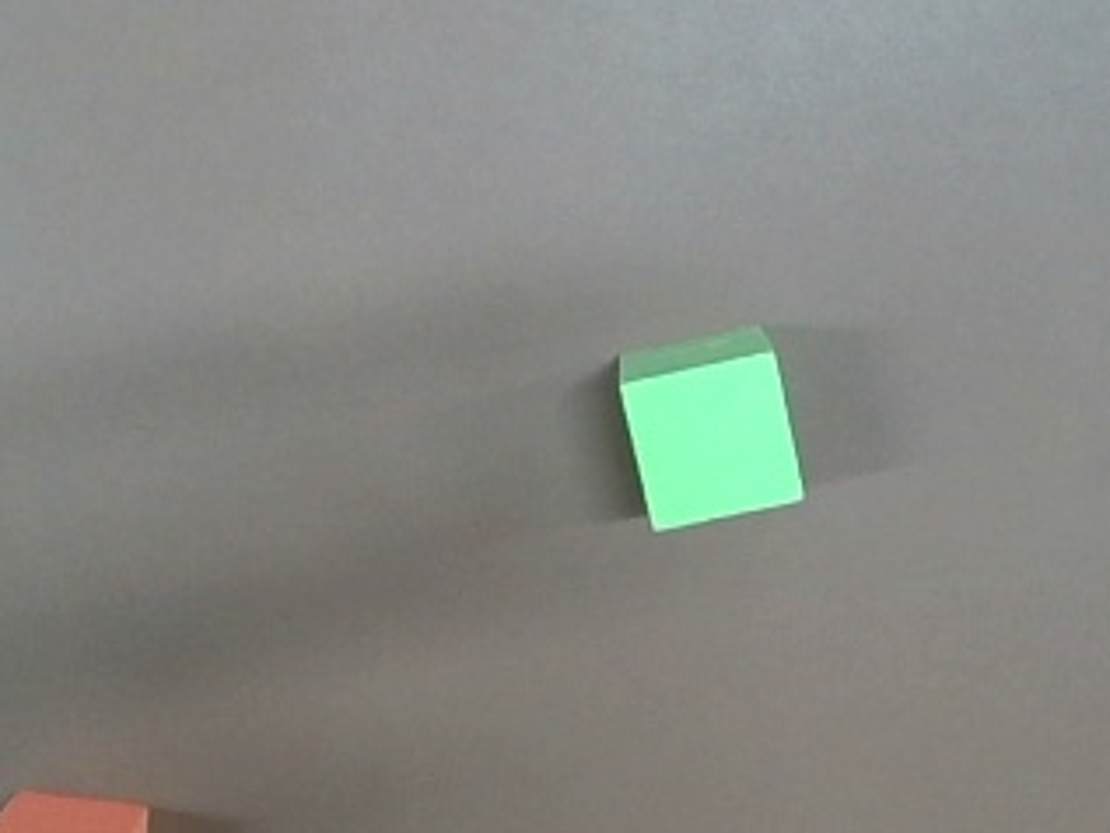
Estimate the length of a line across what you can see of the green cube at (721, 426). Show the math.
True span ≈ 6.3 cm
Edges: (631, 445), (792, 413)
Span in pixels = sqrt((792 - 631)^2 + (445 - 413)^2) = 164 px
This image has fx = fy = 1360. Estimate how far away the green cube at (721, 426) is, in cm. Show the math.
Distance from the camera = focal length * true span / span in pixels = 1360 * 6.3 / 164 = 52.2 cm
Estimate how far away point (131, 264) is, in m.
0.564
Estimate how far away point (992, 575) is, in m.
0.592
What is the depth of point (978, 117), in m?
0.549
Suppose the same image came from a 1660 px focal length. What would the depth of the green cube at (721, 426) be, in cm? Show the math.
Distance from the camera = focal length * true span / span in pixels = 1660 * 6.3 / 164 = 63.8 cm
